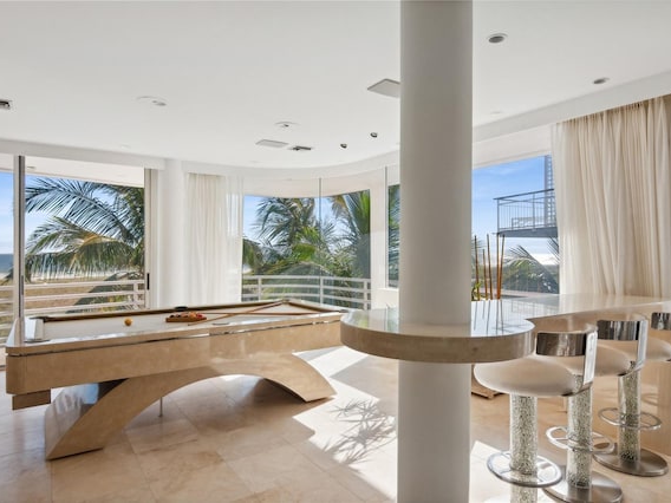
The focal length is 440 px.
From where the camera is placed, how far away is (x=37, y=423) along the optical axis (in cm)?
353

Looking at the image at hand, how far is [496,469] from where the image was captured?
6.57ft

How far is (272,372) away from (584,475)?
2.32 m

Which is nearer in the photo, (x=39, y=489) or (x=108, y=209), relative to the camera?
(x=39, y=489)

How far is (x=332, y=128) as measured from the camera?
14.9ft

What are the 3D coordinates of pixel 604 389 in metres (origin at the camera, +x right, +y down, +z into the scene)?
(2.11, 1.08, 3.37)

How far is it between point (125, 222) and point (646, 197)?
6695mm

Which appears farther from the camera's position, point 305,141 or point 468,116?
point 305,141

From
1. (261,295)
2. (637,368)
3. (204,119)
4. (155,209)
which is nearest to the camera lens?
(637,368)

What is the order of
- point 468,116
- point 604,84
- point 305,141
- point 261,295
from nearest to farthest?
point 468,116
point 604,84
point 305,141
point 261,295

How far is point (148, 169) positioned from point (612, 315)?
580cm

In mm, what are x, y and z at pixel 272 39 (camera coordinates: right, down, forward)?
(-382, -1288, 2663)

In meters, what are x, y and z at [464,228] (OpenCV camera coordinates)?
(0.49, -0.09, 1.64)

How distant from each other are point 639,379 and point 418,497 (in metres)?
1.93

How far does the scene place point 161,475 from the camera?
105 inches

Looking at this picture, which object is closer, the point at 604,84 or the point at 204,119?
the point at 604,84

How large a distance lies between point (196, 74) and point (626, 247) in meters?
3.49

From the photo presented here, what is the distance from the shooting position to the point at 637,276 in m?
3.30

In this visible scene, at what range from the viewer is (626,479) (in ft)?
8.32

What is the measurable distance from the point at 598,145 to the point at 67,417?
14.7 feet

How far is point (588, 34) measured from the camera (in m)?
2.52

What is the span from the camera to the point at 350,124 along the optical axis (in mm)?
4427

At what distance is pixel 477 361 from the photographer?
1358 mm
